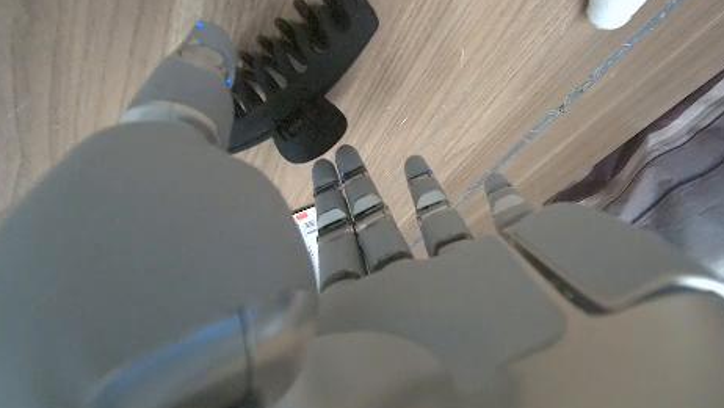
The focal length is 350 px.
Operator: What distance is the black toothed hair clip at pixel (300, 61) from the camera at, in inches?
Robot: It's 6.7 in away.
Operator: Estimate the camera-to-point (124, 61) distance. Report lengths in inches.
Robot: Approximately 6.5 in.
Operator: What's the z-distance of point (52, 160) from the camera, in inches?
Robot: About 7.7 in from the camera.
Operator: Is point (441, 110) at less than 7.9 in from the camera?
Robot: nope
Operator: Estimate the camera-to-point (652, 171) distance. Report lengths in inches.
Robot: It's roughly 19.8 in from the lens.
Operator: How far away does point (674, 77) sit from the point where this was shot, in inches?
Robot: It's 15.6 in away.
